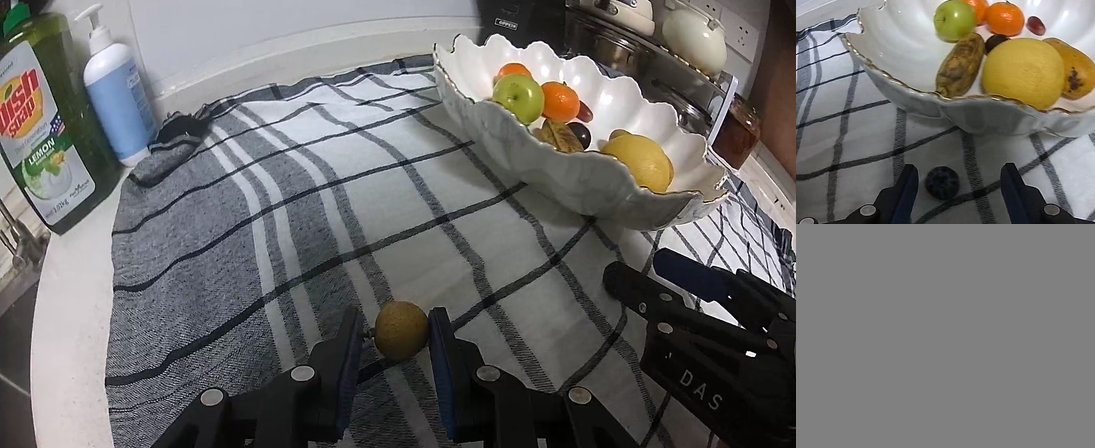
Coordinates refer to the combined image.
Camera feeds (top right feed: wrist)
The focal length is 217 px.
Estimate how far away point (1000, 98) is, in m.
0.080
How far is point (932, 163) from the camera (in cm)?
14.6
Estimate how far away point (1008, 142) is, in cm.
15.6
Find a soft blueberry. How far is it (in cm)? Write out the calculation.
Location: (942, 182)
Edges: (926, 175), (958, 191)
Size in the image = sqrt((958 - 926)**2 + (191 - 175)**2) = 36 px
Physical size ~ 2.2 cm
Distance = focal length * physical size / size in the image = 217 * 2.2 / 36 = 13.3 cm
